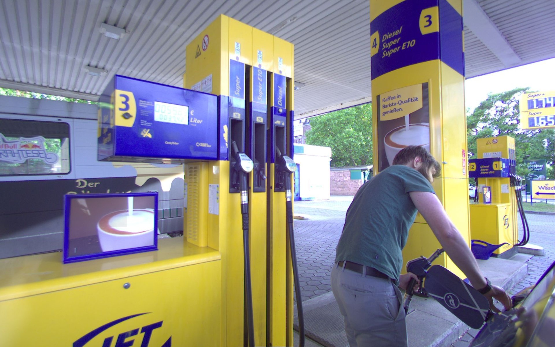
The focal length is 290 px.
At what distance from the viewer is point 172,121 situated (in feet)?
4.23

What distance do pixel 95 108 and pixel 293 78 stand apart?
425 centimetres

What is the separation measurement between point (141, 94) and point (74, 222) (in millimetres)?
3954

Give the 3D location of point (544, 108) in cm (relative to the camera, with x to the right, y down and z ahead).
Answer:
(1530, -334, 1622)

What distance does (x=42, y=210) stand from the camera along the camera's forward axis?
13.5 ft

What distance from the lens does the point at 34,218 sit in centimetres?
412

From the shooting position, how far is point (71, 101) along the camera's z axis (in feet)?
14.9

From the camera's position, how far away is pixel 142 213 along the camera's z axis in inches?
195

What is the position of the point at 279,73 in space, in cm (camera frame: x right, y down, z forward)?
(4, -53, 165)

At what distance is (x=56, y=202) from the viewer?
167 inches

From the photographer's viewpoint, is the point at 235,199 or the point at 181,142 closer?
the point at 181,142

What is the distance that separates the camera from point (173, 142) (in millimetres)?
1256

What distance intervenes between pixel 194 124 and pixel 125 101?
1.12 feet

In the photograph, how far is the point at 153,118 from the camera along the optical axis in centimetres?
143

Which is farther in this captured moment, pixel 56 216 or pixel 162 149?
pixel 56 216

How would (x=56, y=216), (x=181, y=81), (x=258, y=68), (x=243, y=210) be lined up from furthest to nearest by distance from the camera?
(x=243, y=210) > (x=56, y=216) > (x=258, y=68) > (x=181, y=81)

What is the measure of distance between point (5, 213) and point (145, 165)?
1.87 metres

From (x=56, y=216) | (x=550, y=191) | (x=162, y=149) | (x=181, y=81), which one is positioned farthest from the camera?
(x=550, y=191)

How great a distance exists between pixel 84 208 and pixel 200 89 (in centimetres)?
398

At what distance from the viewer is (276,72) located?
1.64 meters

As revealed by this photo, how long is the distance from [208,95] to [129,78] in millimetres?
370

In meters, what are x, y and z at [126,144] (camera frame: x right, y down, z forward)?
(-0.65, -0.11, 1.27)

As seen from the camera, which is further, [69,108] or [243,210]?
[243,210]
